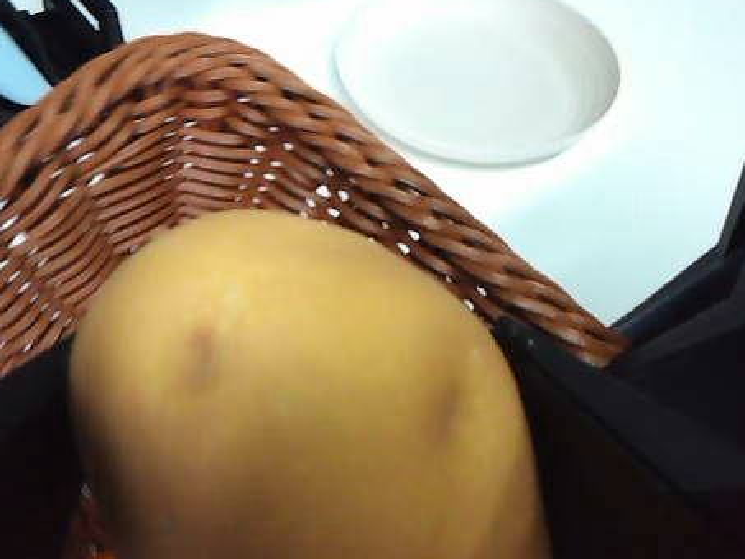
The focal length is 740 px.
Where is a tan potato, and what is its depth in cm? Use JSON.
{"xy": [306, 423], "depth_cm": 8.5}
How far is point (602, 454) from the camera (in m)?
0.096
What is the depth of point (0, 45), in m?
0.414
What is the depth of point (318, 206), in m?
0.324
